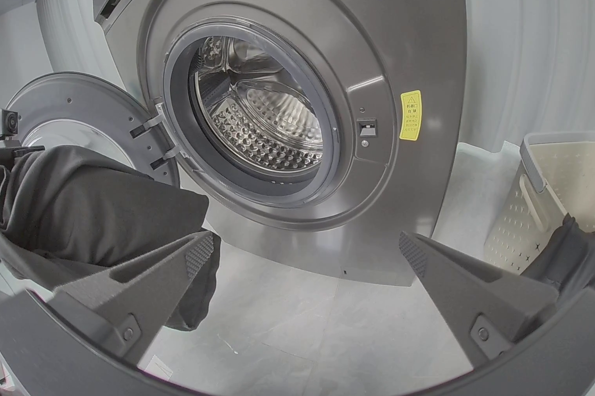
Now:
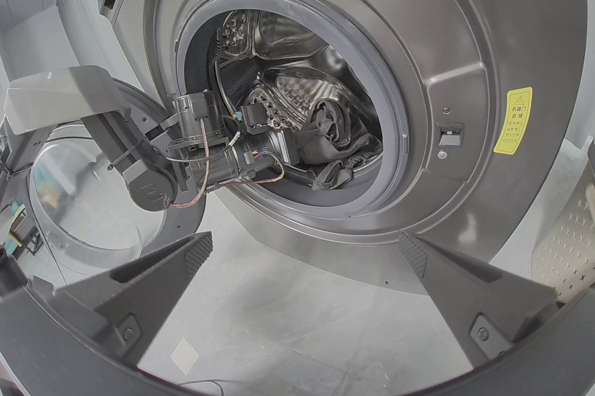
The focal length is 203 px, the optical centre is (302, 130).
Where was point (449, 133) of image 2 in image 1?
[367, 127]
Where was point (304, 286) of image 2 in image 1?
[271, 282]
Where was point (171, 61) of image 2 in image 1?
[159, 70]
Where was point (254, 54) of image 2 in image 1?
[228, 67]
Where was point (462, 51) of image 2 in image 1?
[369, 68]
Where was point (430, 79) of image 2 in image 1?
[349, 88]
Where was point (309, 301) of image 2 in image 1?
[276, 296]
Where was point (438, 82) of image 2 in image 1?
[355, 90]
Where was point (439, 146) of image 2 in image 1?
[361, 136]
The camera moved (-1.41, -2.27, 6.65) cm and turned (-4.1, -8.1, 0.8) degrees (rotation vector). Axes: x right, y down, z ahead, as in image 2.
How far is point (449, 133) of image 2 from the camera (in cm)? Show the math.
Match in image 1: (367, 127)
Lens distortion: too large to triangulate
Depth by eye ≈ 14.0 cm
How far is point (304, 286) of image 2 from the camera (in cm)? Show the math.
Match in image 1: (271, 282)
Lens distortion: too large to triangulate
Depth by eye ≈ 47.5 cm
